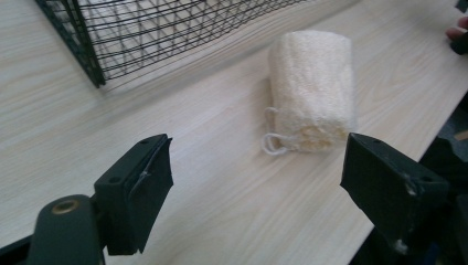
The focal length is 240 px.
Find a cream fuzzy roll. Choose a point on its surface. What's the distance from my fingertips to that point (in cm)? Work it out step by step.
Where the fingertips would meet: pixel (254, 148), depth ≈ 11.4 cm
Cream fuzzy roll: pixel (310, 116), depth ≈ 15.2 cm
Forward = object depth − fingertip depth = 15.2 − 11.4 = 3.8 cm
Right of the fingertips ≈ 3.9 cm
Down from the fingertips ≈ -1.8 cm
Total distance = √(forward² + right² + down²) = √(3.8² + 3.9² + (-1.8)²) = 5.7 cm
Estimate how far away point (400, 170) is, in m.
0.070
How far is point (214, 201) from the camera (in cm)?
16.6
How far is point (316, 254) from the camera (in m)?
0.169
